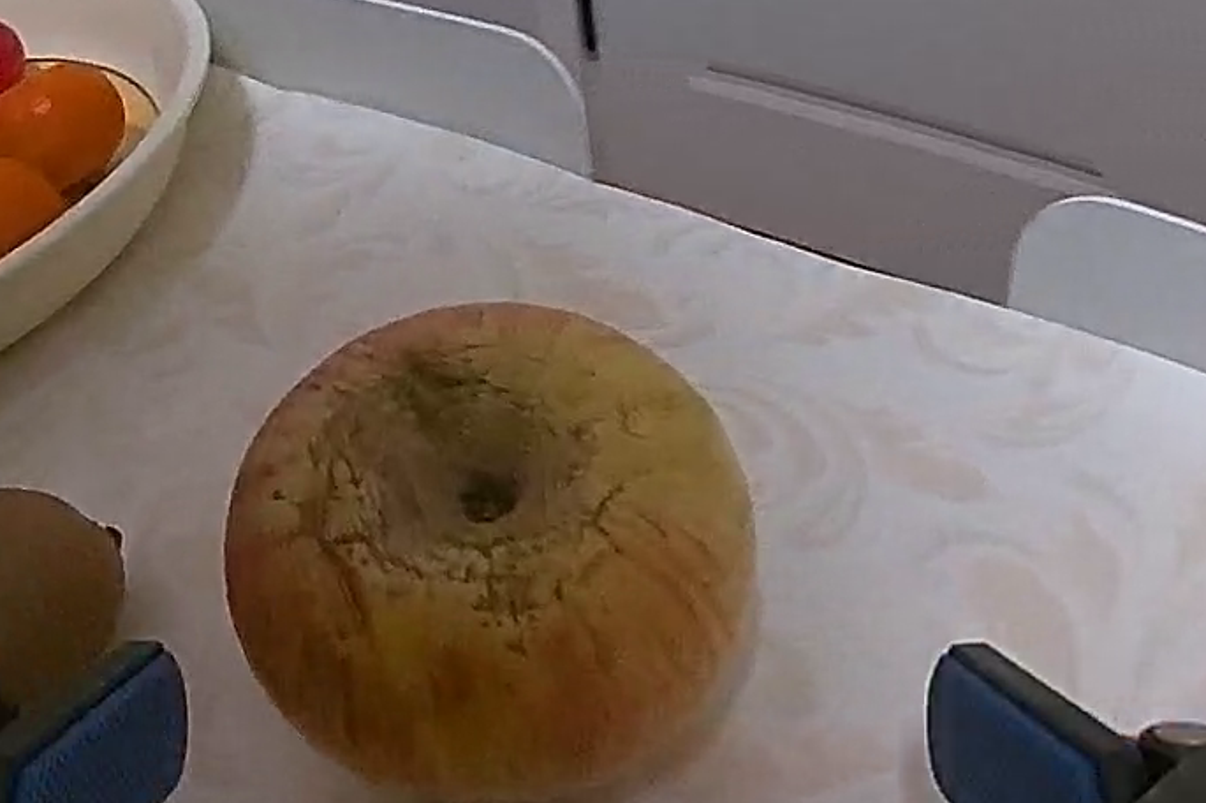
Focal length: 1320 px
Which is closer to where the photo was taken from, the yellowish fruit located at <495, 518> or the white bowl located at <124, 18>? The yellowish fruit.
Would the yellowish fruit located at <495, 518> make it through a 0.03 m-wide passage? No.
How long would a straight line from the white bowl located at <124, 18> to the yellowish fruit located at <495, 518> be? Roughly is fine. 26 cm.
